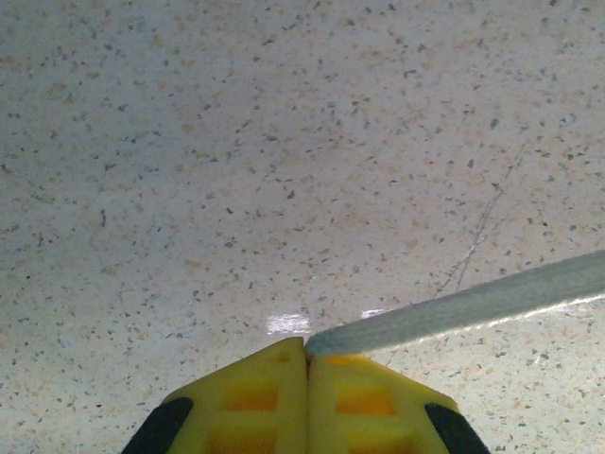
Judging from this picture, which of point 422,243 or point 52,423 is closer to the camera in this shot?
point 422,243

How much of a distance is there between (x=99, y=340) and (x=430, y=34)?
0.208 meters

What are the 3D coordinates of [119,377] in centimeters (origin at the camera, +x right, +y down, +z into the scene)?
(-9.5, 7.8, 18.9)

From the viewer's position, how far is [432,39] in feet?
0.486

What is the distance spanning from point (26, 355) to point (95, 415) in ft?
0.155

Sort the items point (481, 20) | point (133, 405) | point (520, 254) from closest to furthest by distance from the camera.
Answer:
1. point (481, 20)
2. point (520, 254)
3. point (133, 405)

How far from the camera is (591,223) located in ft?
0.543

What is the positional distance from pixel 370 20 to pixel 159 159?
0.106m

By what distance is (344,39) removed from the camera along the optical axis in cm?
14.9

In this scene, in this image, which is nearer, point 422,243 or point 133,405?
point 422,243

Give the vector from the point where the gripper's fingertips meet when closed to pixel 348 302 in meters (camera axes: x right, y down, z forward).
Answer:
(0.021, 0.002, 0.083)

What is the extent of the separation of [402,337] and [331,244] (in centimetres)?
9.4

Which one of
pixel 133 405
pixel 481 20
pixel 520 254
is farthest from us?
pixel 133 405

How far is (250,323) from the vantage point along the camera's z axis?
0.590 feet

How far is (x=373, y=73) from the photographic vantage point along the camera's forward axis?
5.97 inches

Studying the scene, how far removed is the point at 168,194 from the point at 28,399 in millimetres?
138

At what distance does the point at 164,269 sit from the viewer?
174 millimetres

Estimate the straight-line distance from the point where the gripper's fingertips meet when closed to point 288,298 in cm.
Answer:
8.4

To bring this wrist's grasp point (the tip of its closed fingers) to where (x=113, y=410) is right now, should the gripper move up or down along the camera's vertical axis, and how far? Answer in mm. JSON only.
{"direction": "down", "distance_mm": 64}

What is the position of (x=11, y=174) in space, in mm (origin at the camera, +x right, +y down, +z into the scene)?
(-131, -23, 164)

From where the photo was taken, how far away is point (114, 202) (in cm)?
16.6

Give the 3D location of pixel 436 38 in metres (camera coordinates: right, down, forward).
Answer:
(0.054, -0.076, 0.148)

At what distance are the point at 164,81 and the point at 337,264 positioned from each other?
0.110 metres

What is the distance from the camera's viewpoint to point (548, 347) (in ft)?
0.594

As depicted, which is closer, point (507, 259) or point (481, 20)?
point (481, 20)

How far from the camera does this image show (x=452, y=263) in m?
0.171

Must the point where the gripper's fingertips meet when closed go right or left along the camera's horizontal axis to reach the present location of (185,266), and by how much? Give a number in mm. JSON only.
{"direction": "left", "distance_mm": 56}
